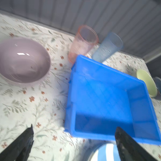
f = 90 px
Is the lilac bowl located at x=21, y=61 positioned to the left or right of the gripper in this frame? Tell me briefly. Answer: Left, judging by the image.
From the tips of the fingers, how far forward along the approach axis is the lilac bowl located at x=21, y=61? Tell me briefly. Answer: About 26.6 cm, forward only.
